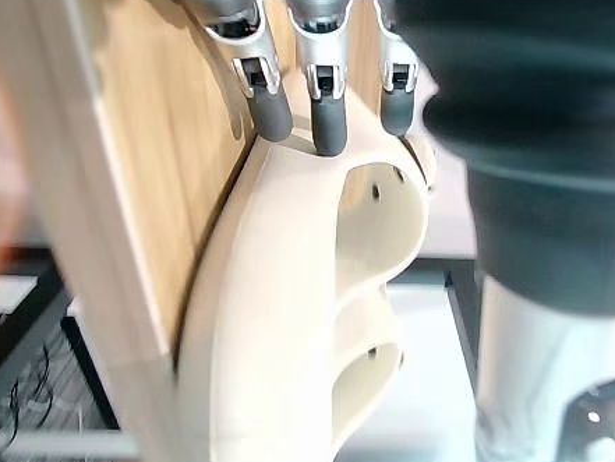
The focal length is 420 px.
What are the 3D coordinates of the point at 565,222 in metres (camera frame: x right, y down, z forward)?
(0.038, -0.001, 0.058)

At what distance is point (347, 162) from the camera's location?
0.461 feet

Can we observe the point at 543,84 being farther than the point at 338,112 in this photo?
No

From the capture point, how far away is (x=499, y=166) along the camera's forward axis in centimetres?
5.7

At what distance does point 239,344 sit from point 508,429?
58 mm

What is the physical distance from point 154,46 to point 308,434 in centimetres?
9.7

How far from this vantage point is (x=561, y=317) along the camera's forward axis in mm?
66

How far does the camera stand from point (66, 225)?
7.6 centimetres

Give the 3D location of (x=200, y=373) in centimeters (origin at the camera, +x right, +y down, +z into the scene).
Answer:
(-2.2, 2.9, 9.5)

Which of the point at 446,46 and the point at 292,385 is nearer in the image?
the point at 446,46

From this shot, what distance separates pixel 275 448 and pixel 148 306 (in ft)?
0.155

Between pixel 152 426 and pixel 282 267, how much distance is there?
1.79 inches

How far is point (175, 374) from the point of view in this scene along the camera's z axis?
3.85 inches

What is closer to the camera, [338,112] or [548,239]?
[548,239]

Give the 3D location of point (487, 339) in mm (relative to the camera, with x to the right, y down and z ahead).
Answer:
(36, 22, 83)

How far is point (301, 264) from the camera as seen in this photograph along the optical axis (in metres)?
0.116

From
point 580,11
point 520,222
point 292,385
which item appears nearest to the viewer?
point 580,11

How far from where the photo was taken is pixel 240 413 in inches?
3.84

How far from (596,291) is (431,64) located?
1.69 inches

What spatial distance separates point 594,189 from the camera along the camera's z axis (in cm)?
5.3

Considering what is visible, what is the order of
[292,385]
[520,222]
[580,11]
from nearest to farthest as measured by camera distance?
[580,11], [520,222], [292,385]

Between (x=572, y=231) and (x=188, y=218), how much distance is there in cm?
7.8

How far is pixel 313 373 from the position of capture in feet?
0.372
